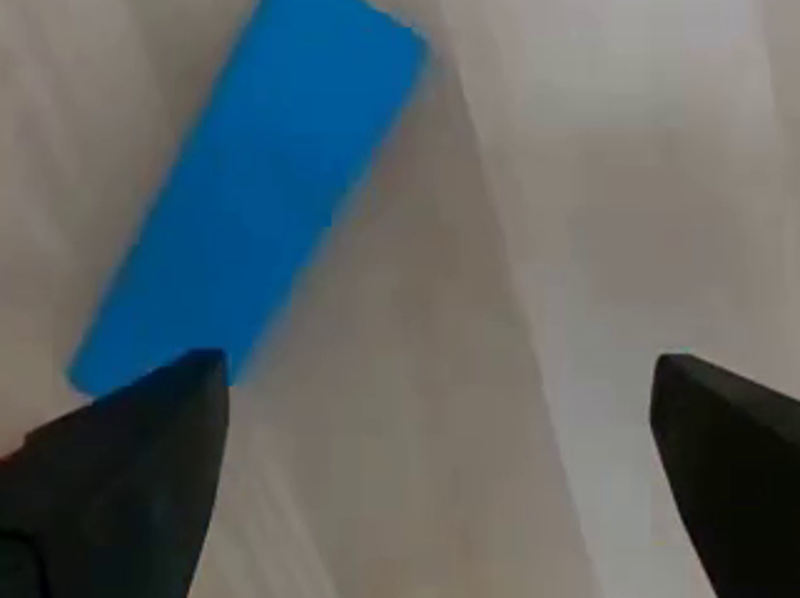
Q1. Check whether the end effector's approach axis comes within 2 centimetres of the blue rectangular block near (250,173).
A1. no

Q2. gripper pushed 1 centimetre where it points... still short of the blue rectangular block near (250,173)?
A2. yes

